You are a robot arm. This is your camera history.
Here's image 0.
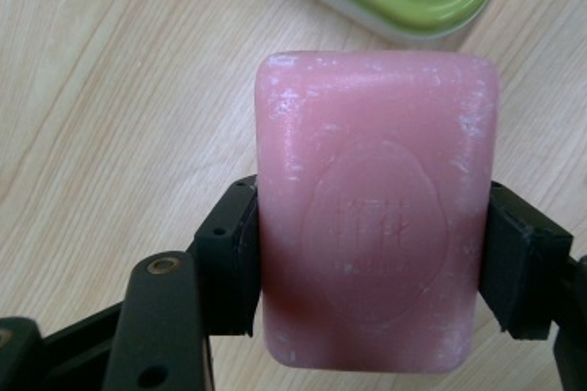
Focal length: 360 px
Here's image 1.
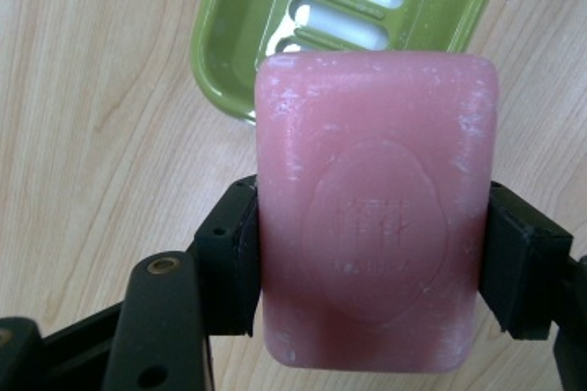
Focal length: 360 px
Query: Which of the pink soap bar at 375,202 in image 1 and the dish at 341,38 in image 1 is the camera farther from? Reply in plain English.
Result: Of the pink soap bar at 375,202 in image 1 and the dish at 341,38 in image 1, the camera is farther from the dish.
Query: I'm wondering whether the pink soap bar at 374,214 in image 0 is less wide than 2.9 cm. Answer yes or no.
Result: No
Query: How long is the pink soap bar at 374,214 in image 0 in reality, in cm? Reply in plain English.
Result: Physically, the pink soap bar at 374,214 in image 0 is about 7.1 cm in length.
